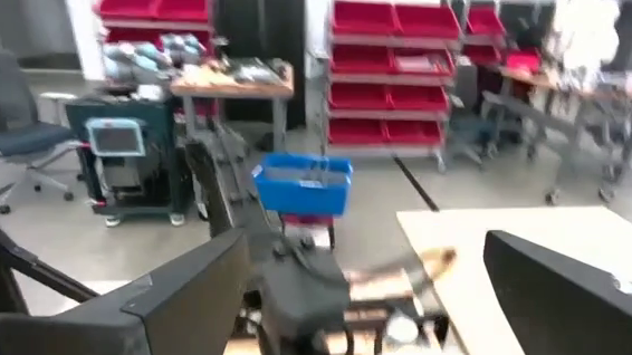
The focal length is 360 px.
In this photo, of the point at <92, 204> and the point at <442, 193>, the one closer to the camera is the point at <92, 204>.
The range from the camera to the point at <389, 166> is 3.75m.
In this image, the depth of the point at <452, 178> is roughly 3.52m.
